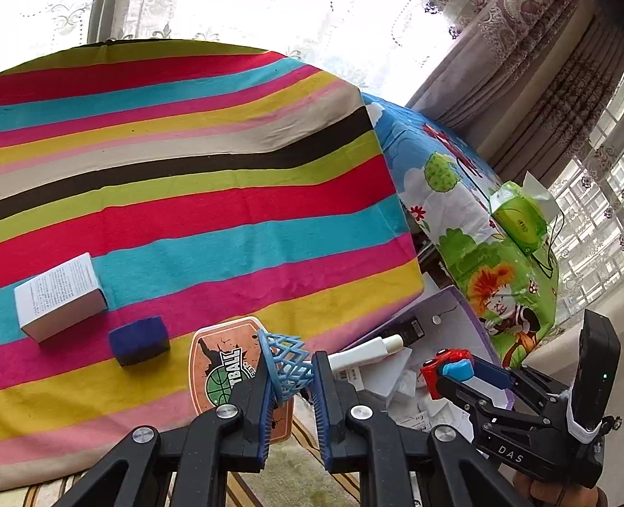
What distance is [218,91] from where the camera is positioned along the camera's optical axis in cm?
46.2

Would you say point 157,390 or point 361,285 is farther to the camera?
point 361,285

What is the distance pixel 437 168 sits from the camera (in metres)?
0.513

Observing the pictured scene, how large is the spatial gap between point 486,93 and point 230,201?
1039 millimetres

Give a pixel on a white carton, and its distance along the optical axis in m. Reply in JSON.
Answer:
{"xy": [59, 296], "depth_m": 0.149}

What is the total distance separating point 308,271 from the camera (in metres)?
0.319

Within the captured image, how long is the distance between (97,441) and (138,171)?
32.3 cm

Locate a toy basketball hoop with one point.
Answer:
(284, 365)

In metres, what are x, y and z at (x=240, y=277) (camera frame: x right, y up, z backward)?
(-0.073, -0.024, -0.275)

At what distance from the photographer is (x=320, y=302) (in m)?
0.298

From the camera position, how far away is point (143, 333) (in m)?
0.175

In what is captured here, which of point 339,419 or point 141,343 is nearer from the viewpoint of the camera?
point 339,419

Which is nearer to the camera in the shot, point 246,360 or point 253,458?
point 253,458

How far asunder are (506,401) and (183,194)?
0.587m

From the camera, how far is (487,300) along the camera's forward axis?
1.551ft

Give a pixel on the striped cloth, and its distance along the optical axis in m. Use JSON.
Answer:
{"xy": [160, 176], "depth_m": 0.320}

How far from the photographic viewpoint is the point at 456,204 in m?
0.501

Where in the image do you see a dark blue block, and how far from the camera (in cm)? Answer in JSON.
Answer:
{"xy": [139, 341], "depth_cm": 17.1}

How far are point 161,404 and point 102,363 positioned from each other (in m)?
0.062

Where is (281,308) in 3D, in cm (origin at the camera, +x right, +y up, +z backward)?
(-3.0, -5.4, -27.0)

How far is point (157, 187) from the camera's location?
30.6 centimetres
